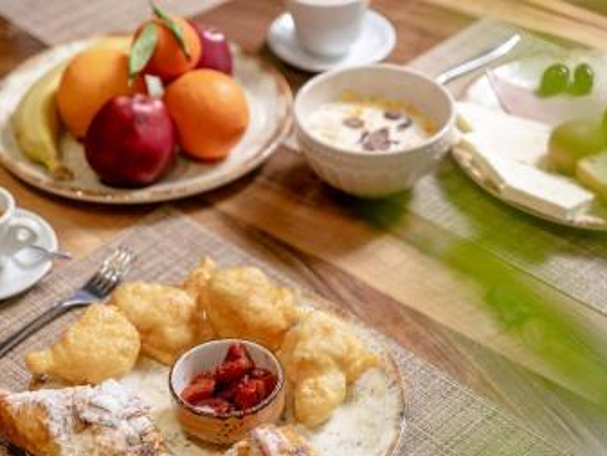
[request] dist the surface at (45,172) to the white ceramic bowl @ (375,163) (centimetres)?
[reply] 29
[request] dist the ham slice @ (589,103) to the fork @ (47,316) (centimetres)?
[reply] 51
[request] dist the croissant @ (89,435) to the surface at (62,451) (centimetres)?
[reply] 2
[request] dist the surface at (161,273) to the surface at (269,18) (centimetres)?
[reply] 43
